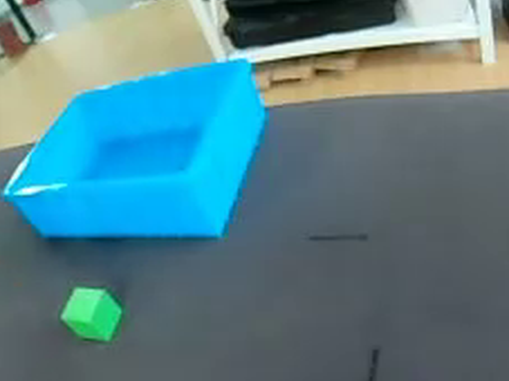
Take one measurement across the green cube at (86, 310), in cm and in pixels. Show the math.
Actual size ≈ 4.5 cm
Edges: (67, 300), (117, 326)
Apparent size = √((117 - 67)² + (326 - 300)²) = 56 px
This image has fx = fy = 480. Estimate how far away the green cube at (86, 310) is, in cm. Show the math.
Depth = focal length × actual size / apparent size = 480 × 4.5 / 56 = 38.6 cm
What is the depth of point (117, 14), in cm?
350.9
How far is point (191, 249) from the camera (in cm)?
39.6
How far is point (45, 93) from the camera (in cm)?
286.8
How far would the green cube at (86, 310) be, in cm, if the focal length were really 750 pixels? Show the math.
Depth = focal length × actual size / apparent size = 750 × 4.5 / 56 = 60.3 cm
